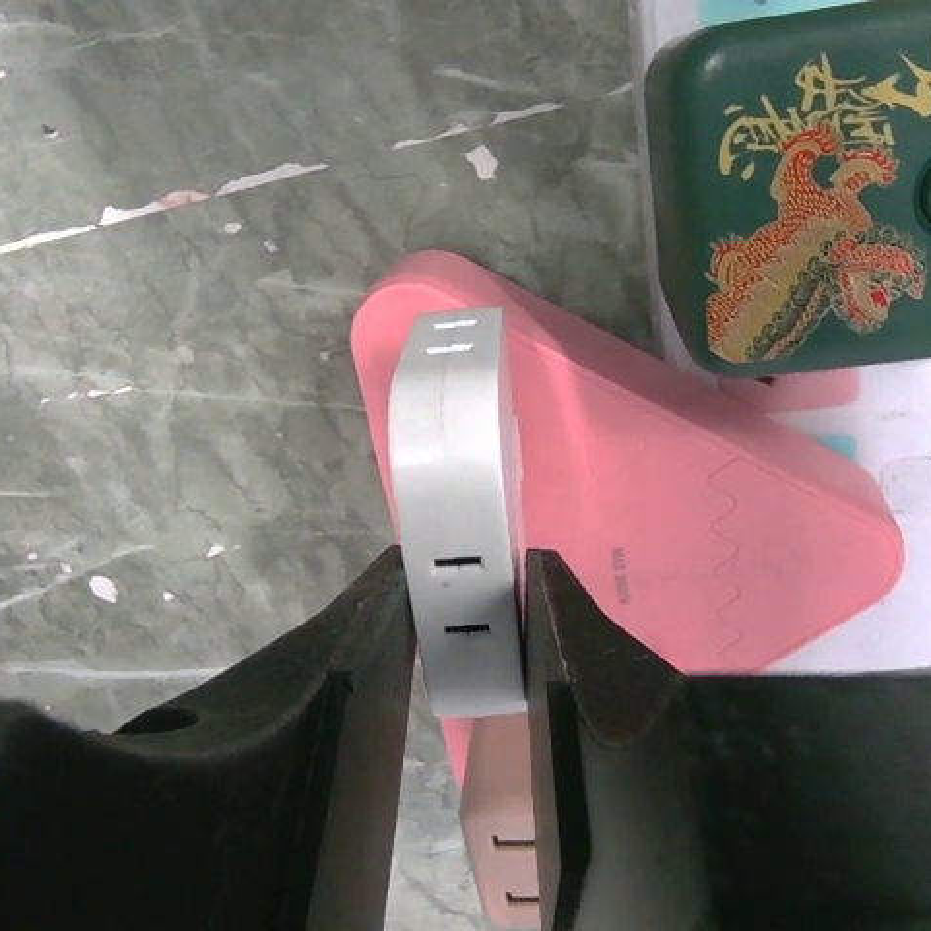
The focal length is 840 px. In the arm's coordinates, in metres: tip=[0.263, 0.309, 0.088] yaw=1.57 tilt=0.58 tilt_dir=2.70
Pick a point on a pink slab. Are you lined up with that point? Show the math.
Pink slab: at (722, 532)
Where the gripper would land: (473, 566)
Offset right in the picture ≈ 0.062 m
Offset up in the picture ≈ -0.010 m (measured parallel to the ground, though from here the point appears above the landing spot)
Picture right, in the arm's axes = (cos(yaw), sin(yaw)) = (cos(1.57), sin(1.57)) = (0.001, 1.000)
Picture up, in the arm's axes = (-sin(yaw), cos(yaw)) = (-1.000, 0.001)
Move = offset right × picture right + offset up × picture up = 0.062 × (0.001, 1.000) + (-0.010) × (-1.000, 0.001) = (0.010, 0.062) m
New position = tip + move = (0.263, 0.309) + (0.010, 0.062) = (0.273, 0.371) m
Distance to move = √(0.010² + 0.062²) = 0.063 m
Lined up (within 0.02 m)? 0.063 ≥ 0.02, so no
